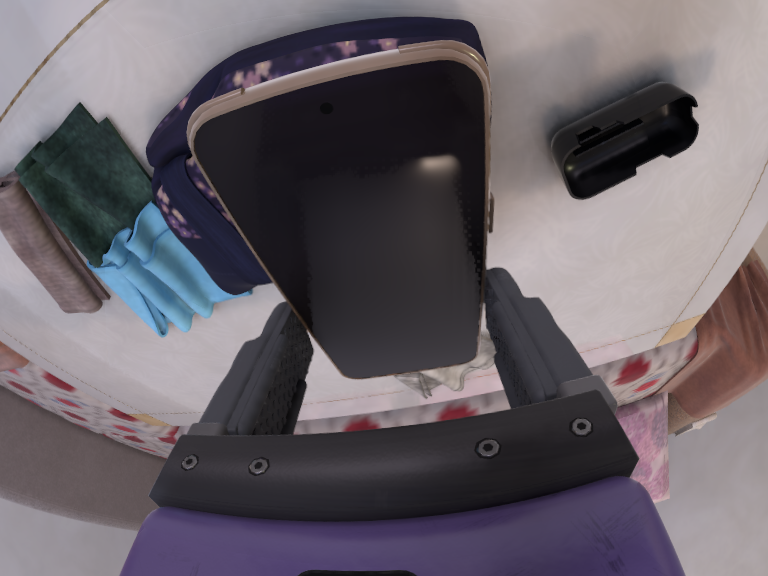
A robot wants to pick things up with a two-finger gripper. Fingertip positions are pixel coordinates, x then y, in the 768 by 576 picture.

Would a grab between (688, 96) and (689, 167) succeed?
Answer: No

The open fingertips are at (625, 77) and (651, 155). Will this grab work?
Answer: Yes

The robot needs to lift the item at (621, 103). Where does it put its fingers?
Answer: [[652, 116], [699, 88]]

